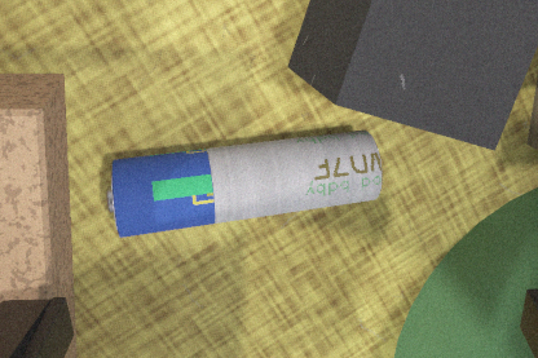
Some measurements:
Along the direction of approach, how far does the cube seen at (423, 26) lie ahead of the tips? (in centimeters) 1.9
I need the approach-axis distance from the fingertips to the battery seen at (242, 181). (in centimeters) 2.4
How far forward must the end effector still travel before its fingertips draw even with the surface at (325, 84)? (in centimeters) 2.1
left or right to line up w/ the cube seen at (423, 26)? right
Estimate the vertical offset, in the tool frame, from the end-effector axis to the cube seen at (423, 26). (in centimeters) up by 3.8
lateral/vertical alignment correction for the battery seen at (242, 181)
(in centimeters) left by 0.9 and up by 0.7
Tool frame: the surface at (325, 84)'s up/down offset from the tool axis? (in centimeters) up by 2.7
